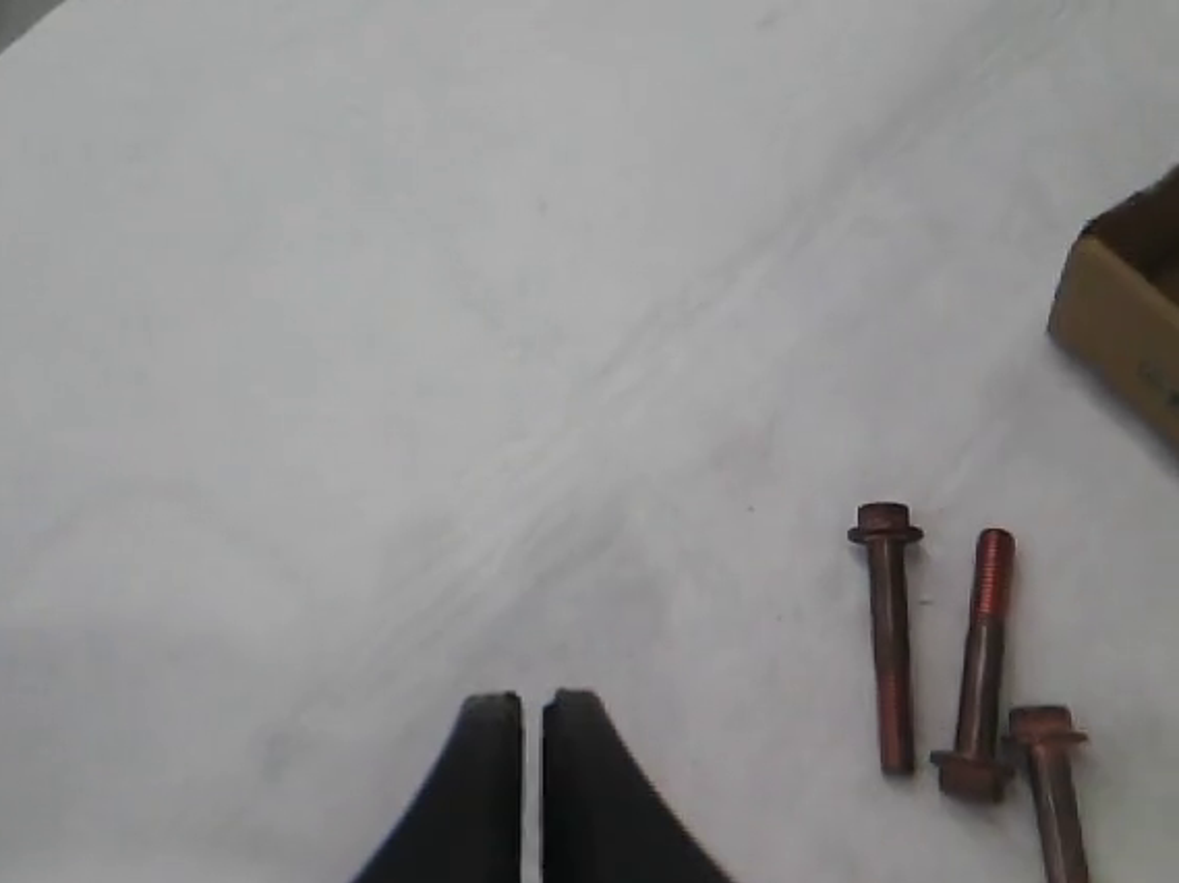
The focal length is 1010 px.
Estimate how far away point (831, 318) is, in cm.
33.8
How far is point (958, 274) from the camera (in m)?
0.331
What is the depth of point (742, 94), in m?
0.385
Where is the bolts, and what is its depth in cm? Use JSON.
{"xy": [976, 662], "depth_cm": 27.5}
